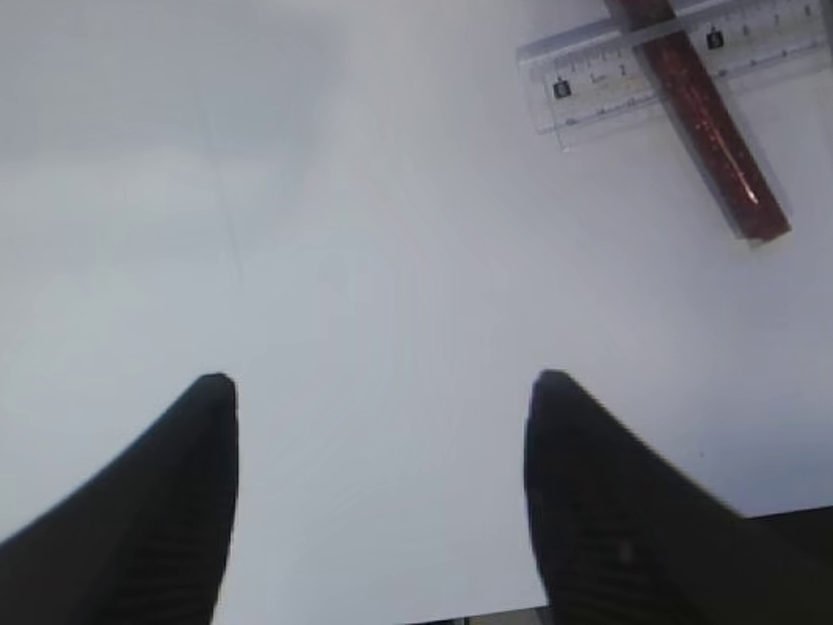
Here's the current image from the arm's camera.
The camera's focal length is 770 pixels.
Q: Work out how far the gripper fingertips are from the ruler. Measure in centimeters. Number only.
A: 20.0
